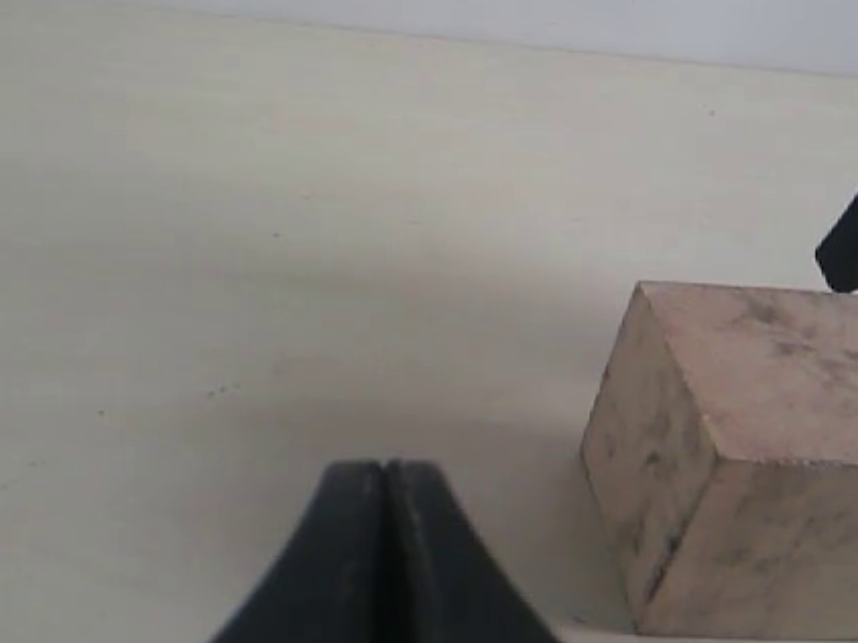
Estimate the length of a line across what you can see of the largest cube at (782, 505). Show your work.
True size ≈ 10.9 cm
Edge pixels: (778, 639), (790, 290)
Size in the image = √((790 − 778)² + (639 − 290)²) = 349 px
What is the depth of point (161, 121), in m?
0.545
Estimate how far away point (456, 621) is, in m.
0.081
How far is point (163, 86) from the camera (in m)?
0.579
